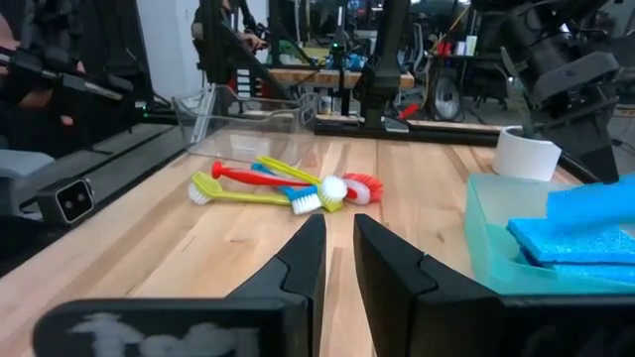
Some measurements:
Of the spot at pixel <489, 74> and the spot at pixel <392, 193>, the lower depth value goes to the spot at pixel <392, 193>.
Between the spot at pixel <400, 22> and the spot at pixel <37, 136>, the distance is 9 feet.
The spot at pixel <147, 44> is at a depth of 11 feet.
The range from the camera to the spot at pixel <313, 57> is 7 feet.
